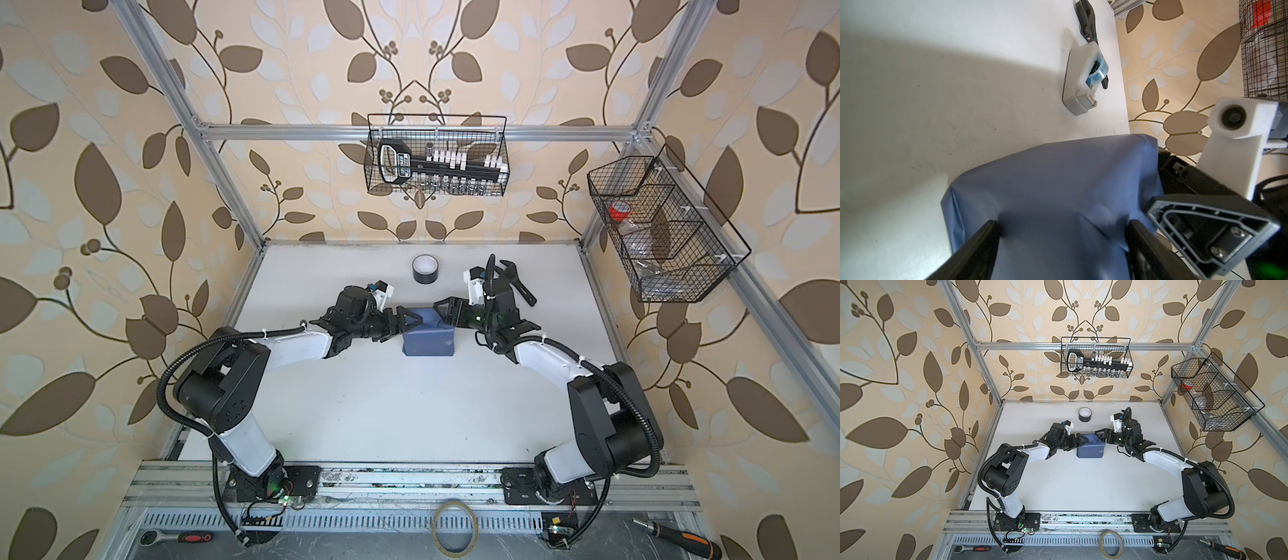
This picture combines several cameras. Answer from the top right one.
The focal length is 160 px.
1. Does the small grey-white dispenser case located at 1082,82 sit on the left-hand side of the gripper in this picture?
no
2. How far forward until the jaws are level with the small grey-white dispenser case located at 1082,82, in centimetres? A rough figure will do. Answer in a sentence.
Ignoring sideways offset, the small grey-white dispenser case located at 1082,82 is ahead of the fingertips along the gripper's pointing direction by 21 cm.
